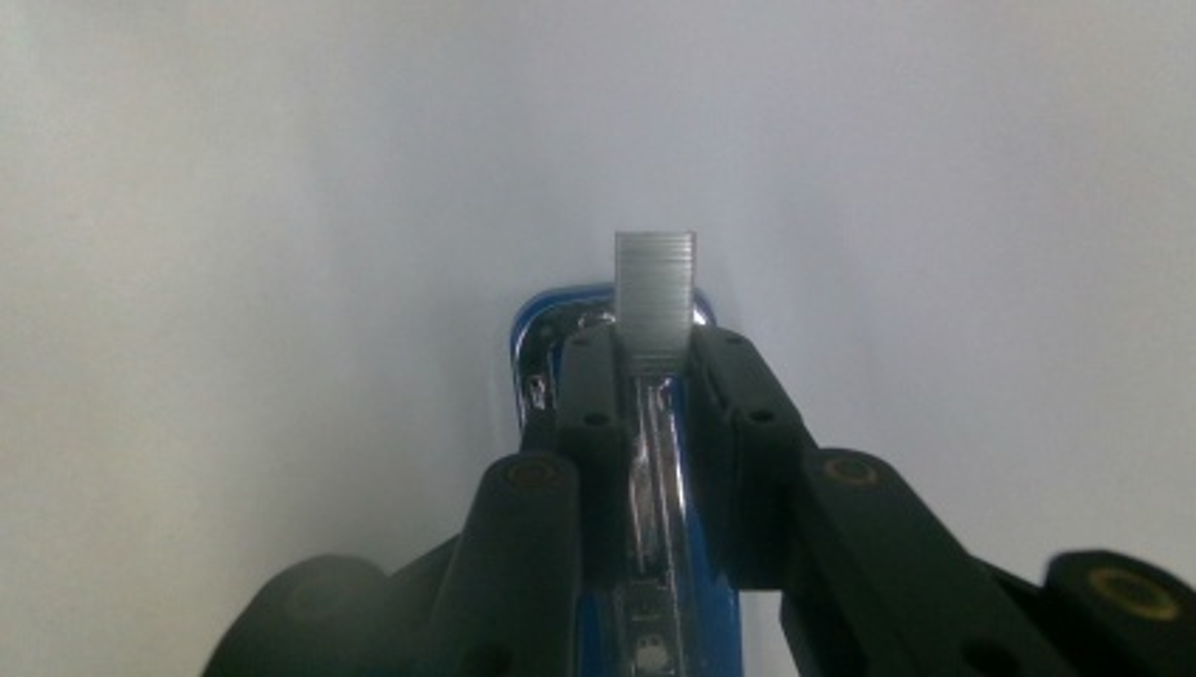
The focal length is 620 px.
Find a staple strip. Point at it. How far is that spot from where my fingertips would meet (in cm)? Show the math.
Where the fingertips would meet: at (645, 373), depth ≈ 11.2 cm
Staple strip: at (655, 291), depth ≈ 10.0 cm
Forward = object depth − fingertip depth = 10.0 − 11.2 = -1.2 cm
Right of the fingertips ≈ 0.1 cm
Down from the fingertips ≈ -1.4 cm
Total distance = √(forward² + right² + down²) = √((-1.2)² + 0.1² + (-1.4)²) = 1.8 cm
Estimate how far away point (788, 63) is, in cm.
17.4
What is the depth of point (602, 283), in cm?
17.6
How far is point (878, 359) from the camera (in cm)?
17.6
